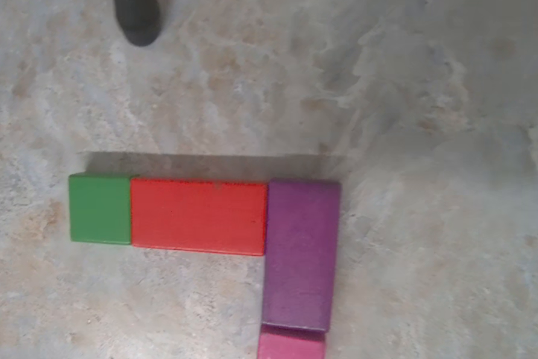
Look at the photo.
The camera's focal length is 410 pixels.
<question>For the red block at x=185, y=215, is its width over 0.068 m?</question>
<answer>nope</answer>
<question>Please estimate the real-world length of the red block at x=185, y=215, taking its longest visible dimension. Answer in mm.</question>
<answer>About 61 mm.</answer>
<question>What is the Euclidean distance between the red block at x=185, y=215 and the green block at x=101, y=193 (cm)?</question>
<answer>About 4 cm, straight-line.</answer>
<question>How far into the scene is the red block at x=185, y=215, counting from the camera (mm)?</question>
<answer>That's 180 mm.</answer>
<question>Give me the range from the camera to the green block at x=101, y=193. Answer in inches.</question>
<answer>Maybe 7 in.</answer>
